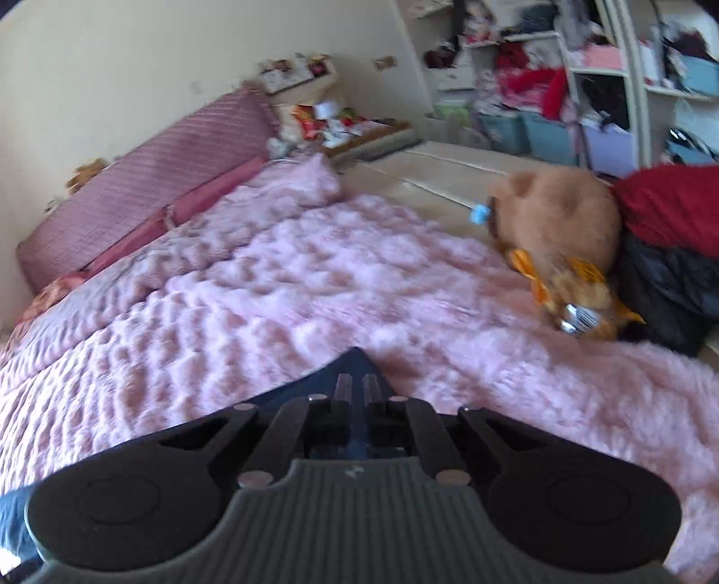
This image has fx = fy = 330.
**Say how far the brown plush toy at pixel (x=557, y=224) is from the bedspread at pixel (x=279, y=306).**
36.3 centimeters

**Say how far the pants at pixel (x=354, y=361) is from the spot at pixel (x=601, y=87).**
154.7 centimeters

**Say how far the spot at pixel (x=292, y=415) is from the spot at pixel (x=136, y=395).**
48.8 centimeters

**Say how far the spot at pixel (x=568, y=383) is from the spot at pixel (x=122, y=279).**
107.4 centimeters

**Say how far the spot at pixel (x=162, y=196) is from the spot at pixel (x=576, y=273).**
208.4 centimeters

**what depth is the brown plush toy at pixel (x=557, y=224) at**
33.7 centimeters

